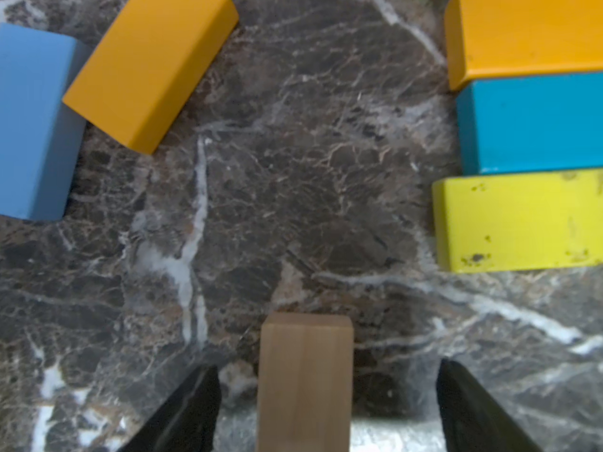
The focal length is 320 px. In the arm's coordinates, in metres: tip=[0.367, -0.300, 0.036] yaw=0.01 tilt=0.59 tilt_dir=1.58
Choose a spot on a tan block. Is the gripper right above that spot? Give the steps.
Tan block: pixel (304, 402)
Where the gripper would land: (323, 372)
Gap right in the picture ≈ -0.006 m
Gap up in the picture ≈ -0.009 m
Picture right, in the arm's axes = (cos(yaw), sin(yaw)) = (cos(0.01), sin(0.01)) = (1.000, 0.010)
Picture up, in the arm's axes = (-sin(yaw), cos(yaw)) = (-0.010, 1.000)
Move = gap right × picture right + gap up × picture up = -0.006 × (1.000, 0.010) + (-0.009) × (-0.010, 1.000) = (-0.006, -0.009) m
Target = tip + move = (0.367, -0.300) + (-0.006, -0.009) = (0.361, -0.309) m
Distance to move = √((-0.006)² + (-0.009)²) = 0.011 m
Lined up (within 0.02 m)? 0.011 < 0.02, so yes
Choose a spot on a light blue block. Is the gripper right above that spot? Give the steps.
Light blue block: pixel (18, 126)
Where the gripper would land: (323, 372)
Gap right in the picture ≈ -0.102 m
Gap up in the picture ≈ 0.074 m
Picture right, in the arm's axes = (cos(yaw), sin(yaw)) = (cos(0.01), sin(0.01)) = (1.000, 0.010)
Picture up, in the arm's axes = (-sin(yaw), cos(yaw)) = (-0.010, 1.000)
Move = gap right × picture right + gap up × picture up = -0.102 × (1.000, 0.010) + 0.074 × (-0.010, 1.000) = (-0.103, 0.073) m
Target = tip + move = (0.367, -0.300) + (-0.103, 0.073) = (0.264, -0.227) m
Distance to move = √((-0.103)² + 0.073²) = 0.126 m
Lined up (within 0.02 m)? 0.126 ≥ 0.02, so no
